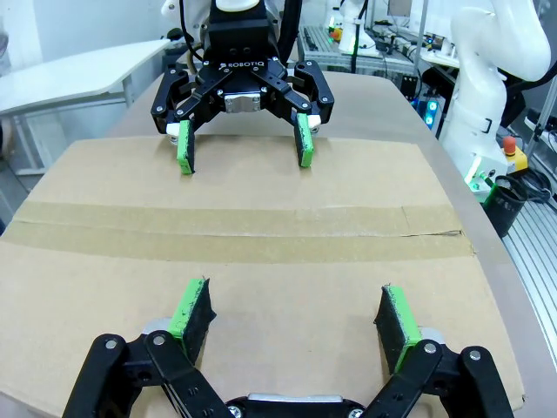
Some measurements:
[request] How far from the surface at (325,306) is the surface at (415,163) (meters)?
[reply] I get 0.163 m.
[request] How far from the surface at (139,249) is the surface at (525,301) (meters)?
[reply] I get 0.368 m.
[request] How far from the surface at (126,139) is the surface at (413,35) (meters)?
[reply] I get 2.023 m.
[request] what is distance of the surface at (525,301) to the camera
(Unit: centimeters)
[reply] Close to 25.9 cm.
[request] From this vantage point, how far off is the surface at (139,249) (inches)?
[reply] Depth: 6.9 in.
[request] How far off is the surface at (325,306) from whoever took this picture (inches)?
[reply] Around 6.0 in.
